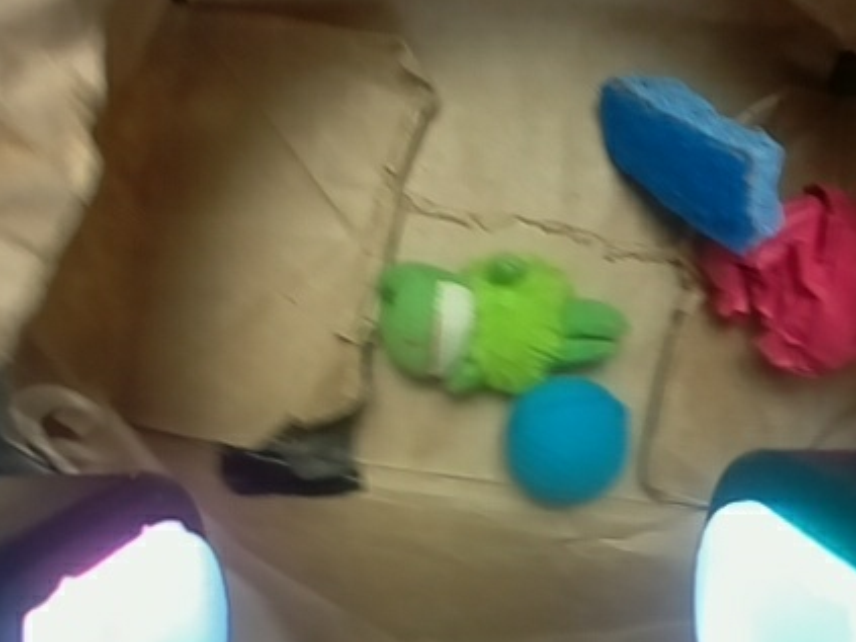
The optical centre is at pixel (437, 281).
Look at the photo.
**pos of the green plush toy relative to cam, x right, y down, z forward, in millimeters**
(19, 13, 208)

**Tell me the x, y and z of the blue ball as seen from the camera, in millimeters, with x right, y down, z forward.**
(40, 47, 207)

